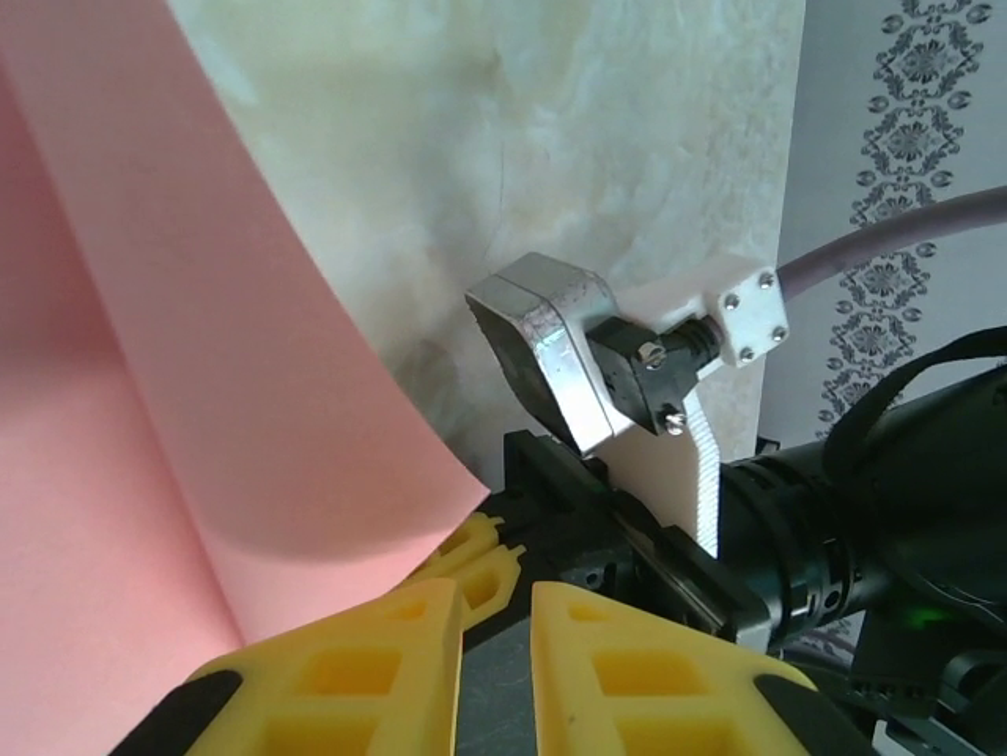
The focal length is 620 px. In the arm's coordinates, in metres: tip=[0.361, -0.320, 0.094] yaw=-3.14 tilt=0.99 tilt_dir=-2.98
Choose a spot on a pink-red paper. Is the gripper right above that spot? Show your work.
Pink-red paper: pixel (151, 528)
Where the gripper would land: (215, 480)
Gap right in the picture ≈ -0.013 m
Gap up in the picture ≈ -0.007 m
Picture right, in the arm's axes = (cos(yaw), sin(yaw)) = (cos(-3.14), sin(-3.14)) = (-1.000, -0.002)
Picture up, in the arm's axes = (-sin(yaw), cos(yaw)) = (0.002, -1.000)
Move = gap right × picture right + gap up × picture up = -0.013 × (-1.000, -0.002) + (-0.007) × (0.002, -1.000) = (0.013, 0.007) m
Target = tip + move = (0.361, -0.320) + (0.013, 0.007) = (0.374, -0.313) m
Length of the move = √(0.013² + 0.007²) = 0.015 m
Lined up (within 0.02 m)? 0.015 < 0.02, so yes
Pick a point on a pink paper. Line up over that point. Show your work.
Pink paper: pixel (110, 594)
Where the gripper would land: (215, 480)
Gap right in the picture ≈ -0.023 m
Gap up in the picture ≈ -0.017 m
Picture right, in the arm's axes = (cos(yaw), sin(yaw)) = (cos(-3.14), sin(-3.14)) = (-1.000, -0.002)
Picture up, in the arm's axes = (-sin(yaw), cos(yaw)) = (0.002, -1.000)
Move = gap right × picture right + gap up × picture up = -0.023 × (-1.000, -0.002) + (-0.017) × (0.002, -1.000) = (0.023, 0.017) m
Target = tip + move = (0.361, -0.320) + (0.023, 0.017) = (0.384, -0.303) m
Length of the move = √(0.023² + 0.017²) = 0.029 m
Lined up already (within 0.02 m)? 0.029 ≥ 0.02, so no
